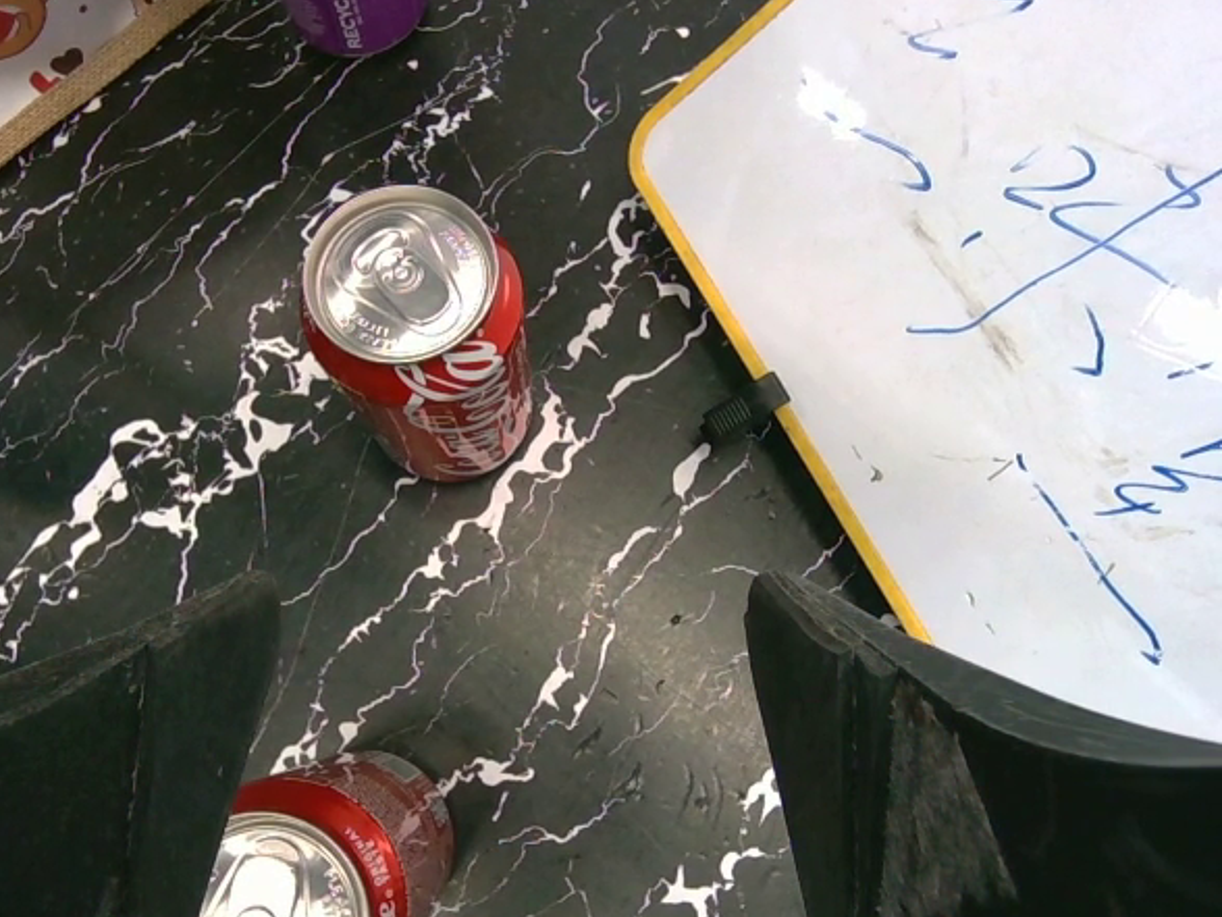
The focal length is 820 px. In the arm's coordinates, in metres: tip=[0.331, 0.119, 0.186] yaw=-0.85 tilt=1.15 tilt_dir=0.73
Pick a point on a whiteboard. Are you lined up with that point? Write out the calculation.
Whiteboard: at (938, 200)
Spot straight below the gripper: (537, 657)
Gap right in the picture ≈ 0.138 m
Gap up in the picture ≈ 0.145 m
Picture right, in the arm's axes = (cos(yaw), sin(yaw)) = (cos(-0.85), sin(-0.85)) = (0.660, -0.751)
Picture up, in the arm's axes = (-sin(yaw), cos(yaw)) = (0.751, 0.660)
Move = gap right × picture right + gap up × picture up = 0.138 × (0.660, -0.751) + 0.145 × (0.751, 0.660) = (0.200, -0.008) m
New position = tip + move = (0.331, 0.119) + (0.200, -0.008) = (0.531, 0.111) m
Distance to move = √(0.200² + (-0.008)²) = 0.200 m
Lined up (within 0.02 m)? 0.200 ≥ 0.02, so no
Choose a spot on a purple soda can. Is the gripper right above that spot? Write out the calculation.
Purple soda can: at (370, 28)
Spot straight below the gripper: (537, 657)
Gap right in the picture ≈ -0.071 m
Gap up in the picture ≈ 0.267 m
Picture right, in the arm's axes = (cos(yaw), sin(yaw)) = (cos(-0.85), sin(-0.85)) = (0.660, -0.751)
Picture up, in the arm's axes = (-sin(yaw), cos(yaw)) = (0.751, 0.660)
Move = gap right × picture right + gap up × picture up = -0.071 × (0.660, -0.751) + 0.267 × (0.751, 0.660) = (0.154, 0.230) m
New position = tip + move = (0.331, 0.119) + (0.154, 0.230) = (0.485, 0.349) m
Distance to move = √(0.154² + 0.230²) = 0.277 m
Lined up (within 0.02 m)? 0.277 ≥ 0.02, so no
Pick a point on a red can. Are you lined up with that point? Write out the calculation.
Red can: at (412, 287)
Spot straight below the gripper: (537, 657)
Gap right in the picture ≈ -0.031 m
Gap up in the picture ≈ 0.091 m
Picture right, in the arm's axes = (cos(yaw), sin(yaw)) = (cos(-0.85), sin(-0.85)) = (0.660, -0.751)
Picture up, in the arm's axes = (-sin(yaw), cos(yaw)) = (0.751, 0.660)
Move = gap right × picture right + gap up × picture up = -0.031 × (0.660, -0.751) + 0.091 × (0.751, 0.660) = (0.048, 0.083) m
New position = tip + move = (0.331, 0.119) + (0.048, 0.083) = (0.379, 0.202) m
Distance to move = √(0.048² + 0.083²) = 0.096 m
Lined up (within 0.02 m)? 0.096 ≥ 0.02, so no
